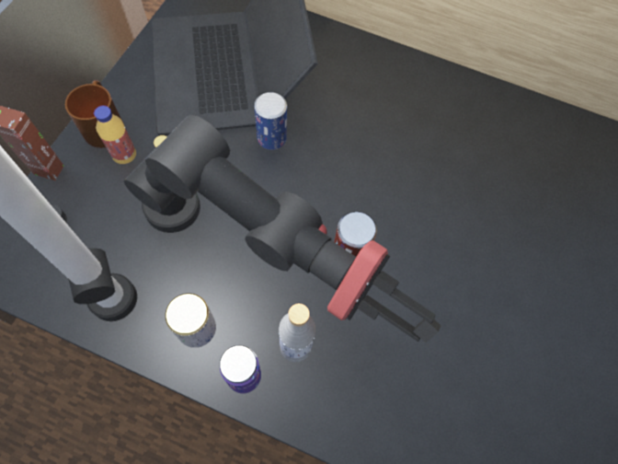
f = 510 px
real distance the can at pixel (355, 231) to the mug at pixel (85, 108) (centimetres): 66
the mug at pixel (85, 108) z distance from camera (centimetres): 111
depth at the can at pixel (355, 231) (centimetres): 94
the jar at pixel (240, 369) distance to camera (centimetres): 81
